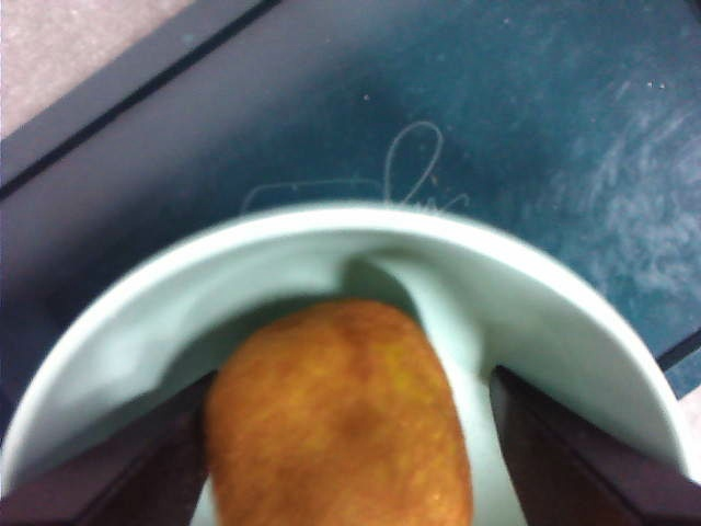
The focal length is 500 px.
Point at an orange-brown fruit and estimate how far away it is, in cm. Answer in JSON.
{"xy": [340, 418], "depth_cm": 8.7}
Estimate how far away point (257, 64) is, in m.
0.136
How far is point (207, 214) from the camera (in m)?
0.139
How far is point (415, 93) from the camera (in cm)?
13.8
